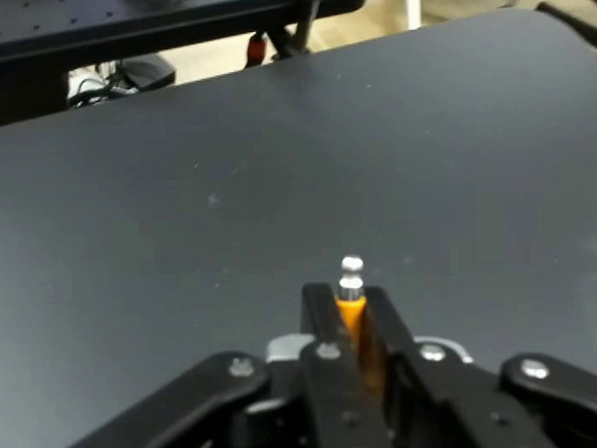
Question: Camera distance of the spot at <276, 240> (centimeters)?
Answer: 43.9 cm

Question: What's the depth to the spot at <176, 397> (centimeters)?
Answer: 10.8 cm

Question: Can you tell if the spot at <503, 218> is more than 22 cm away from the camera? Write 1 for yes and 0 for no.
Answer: 1

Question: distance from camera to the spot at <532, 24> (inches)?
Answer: 25.9 in

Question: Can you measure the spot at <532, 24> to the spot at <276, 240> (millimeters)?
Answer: 391 mm

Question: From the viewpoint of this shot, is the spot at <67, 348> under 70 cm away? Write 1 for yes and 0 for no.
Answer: 1

